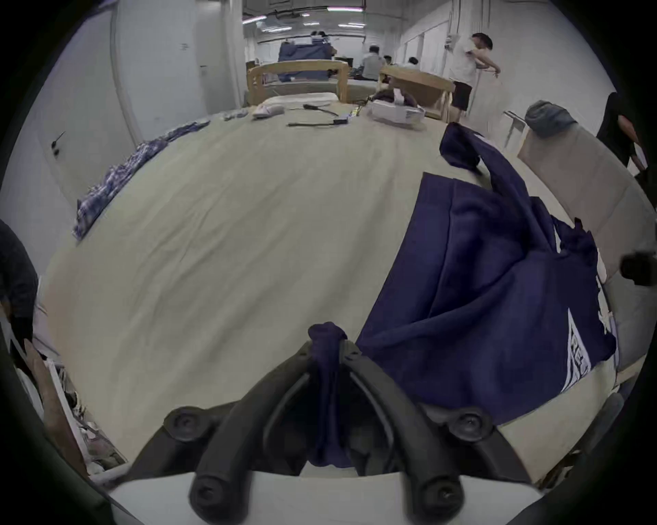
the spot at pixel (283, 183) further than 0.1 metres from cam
yes
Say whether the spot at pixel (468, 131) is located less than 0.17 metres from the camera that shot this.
no
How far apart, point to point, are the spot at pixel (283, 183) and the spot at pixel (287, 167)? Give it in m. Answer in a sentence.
The estimated distance from the spot at pixel (287, 167) to the spot at pixel (283, 183) is 0.048 metres.
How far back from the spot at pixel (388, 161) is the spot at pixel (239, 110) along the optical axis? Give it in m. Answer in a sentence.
The additional distance from the camera to the spot at pixel (239, 110), beyond the spot at pixel (388, 161), is 0.348 metres.
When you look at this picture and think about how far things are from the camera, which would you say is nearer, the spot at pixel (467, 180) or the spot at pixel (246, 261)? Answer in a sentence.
Between the spot at pixel (467, 180) and the spot at pixel (246, 261), the one closer to the camera is the spot at pixel (246, 261).
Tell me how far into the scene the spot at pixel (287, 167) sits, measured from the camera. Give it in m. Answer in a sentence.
The distance between the lens and the spot at pixel (287, 167) is 0.281 metres.
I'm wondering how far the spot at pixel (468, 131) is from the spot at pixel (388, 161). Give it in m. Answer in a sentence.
The distance from the spot at pixel (388, 161) to the spot at pixel (468, 131) is 0.217 metres.
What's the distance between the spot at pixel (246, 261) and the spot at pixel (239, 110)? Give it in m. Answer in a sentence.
The spot at pixel (246, 261) and the spot at pixel (239, 110) are 0.905 metres apart.
